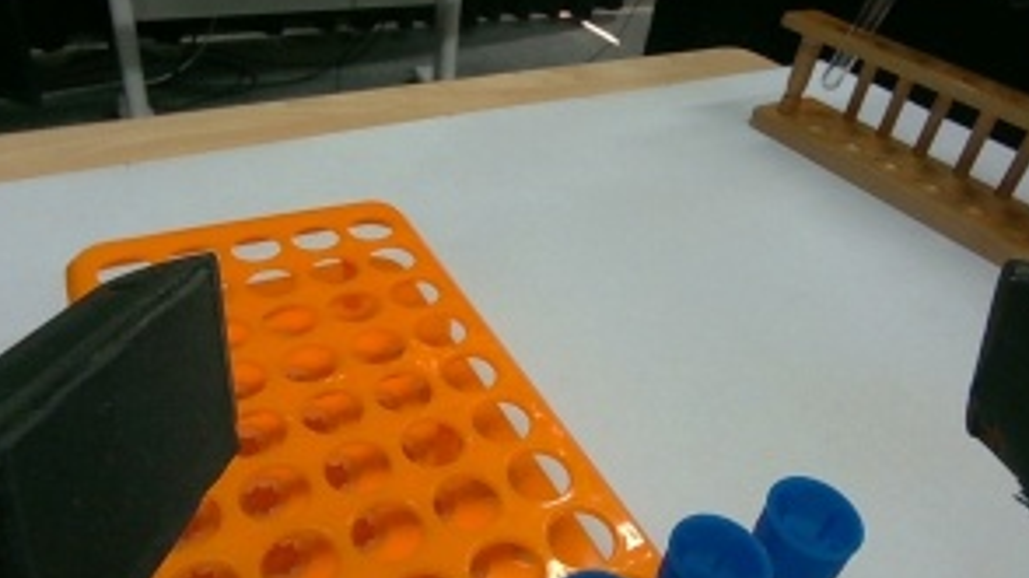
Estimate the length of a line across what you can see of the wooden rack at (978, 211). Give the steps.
Physical span ≈ 8.9 cm
Opposite edges: (930, 223), (987, 80)
Span in pixels = √((987 - 930)² + (223 - 80)²) = 154 px
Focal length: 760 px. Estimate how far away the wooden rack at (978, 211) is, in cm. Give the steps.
Depth = focal length × physical span / span in pixels = 760 × 8.9 / 154 = 43.9 cm
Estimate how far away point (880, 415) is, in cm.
32.5
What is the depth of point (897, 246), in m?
0.446
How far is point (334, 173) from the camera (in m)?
0.432
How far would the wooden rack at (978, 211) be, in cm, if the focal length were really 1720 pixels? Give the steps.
Depth = focal length × physical span / span in pixels = 1720 × 8.9 / 154 = 99.4 cm
